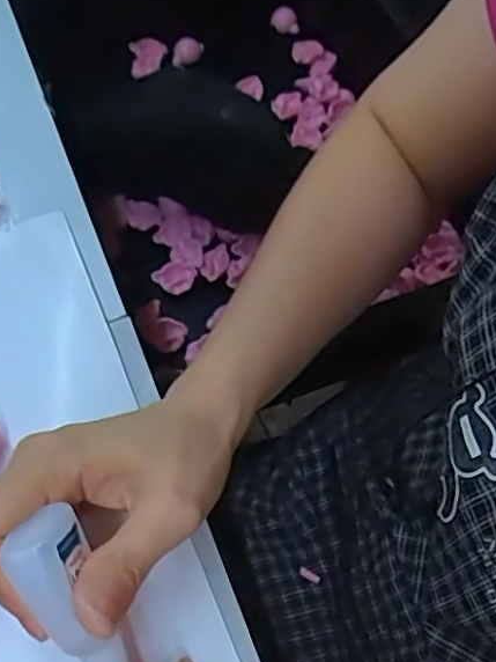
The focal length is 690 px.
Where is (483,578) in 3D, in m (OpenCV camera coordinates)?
(0.096, 0.101, 0.270)

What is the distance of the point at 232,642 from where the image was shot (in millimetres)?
278

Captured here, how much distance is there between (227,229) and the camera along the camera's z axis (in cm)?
64.7

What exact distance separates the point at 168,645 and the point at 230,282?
39.3 centimetres

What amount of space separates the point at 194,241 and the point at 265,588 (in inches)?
14.08

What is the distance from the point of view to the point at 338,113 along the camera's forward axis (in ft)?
2.459

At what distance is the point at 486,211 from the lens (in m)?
0.297

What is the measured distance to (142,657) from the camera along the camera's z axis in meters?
0.266

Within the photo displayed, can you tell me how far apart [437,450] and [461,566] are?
0.090m

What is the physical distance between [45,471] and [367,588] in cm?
22.4

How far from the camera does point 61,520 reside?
0.224 metres

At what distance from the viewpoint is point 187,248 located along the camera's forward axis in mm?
652

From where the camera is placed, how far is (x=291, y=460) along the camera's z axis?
466mm

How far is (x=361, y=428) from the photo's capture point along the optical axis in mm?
437

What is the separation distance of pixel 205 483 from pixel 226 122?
421 mm

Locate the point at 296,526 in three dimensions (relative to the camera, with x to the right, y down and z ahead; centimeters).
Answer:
(3.1, 12.3, 41.8)

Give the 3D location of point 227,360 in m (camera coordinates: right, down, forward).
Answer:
(-0.010, 0.016, 0.314)
